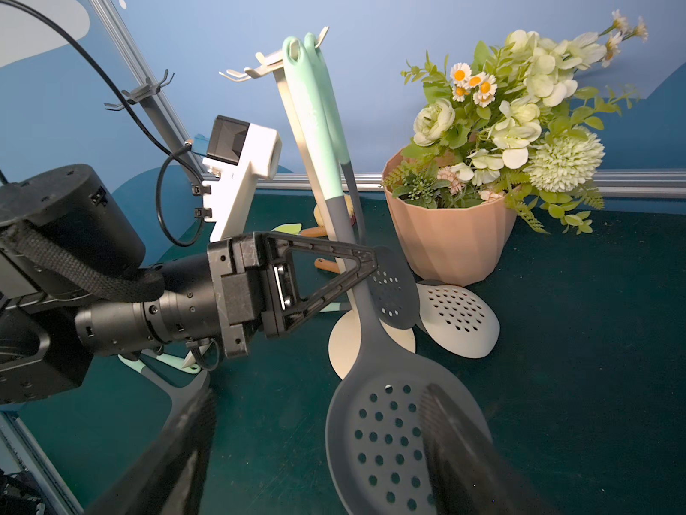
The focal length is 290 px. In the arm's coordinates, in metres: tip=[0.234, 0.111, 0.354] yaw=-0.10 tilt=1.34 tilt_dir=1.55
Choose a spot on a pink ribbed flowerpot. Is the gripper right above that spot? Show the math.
Pink ribbed flowerpot: at (451, 242)
Going straight down, the gripper lands at: (382, 504)
Offset right in the image: about 0.137 m
Offset up in the image: about 0.274 m
Image right, in the arm's axes = (cos(yaw), sin(yaw)) = (cos(-0.10), sin(-0.10)) = (0.995, -0.100)
Image up, in the arm's axes = (-sin(yaw), cos(yaw)) = (0.100, 0.995)
Move = offset right * image right + offset up * image up = 0.137 * (0.995, -0.100) + 0.274 * (0.100, 0.995) = (0.164, 0.259) m
New position = tip + move = (0.234, 0.111) + (0.164, 0.259) = (0.398, 0.370) m
Length of the move = sqrt(0.164^2 + 0.259^2) = 0.307 m
Lined up (within 0.02 m)? 0.307 >= 0.02, so no
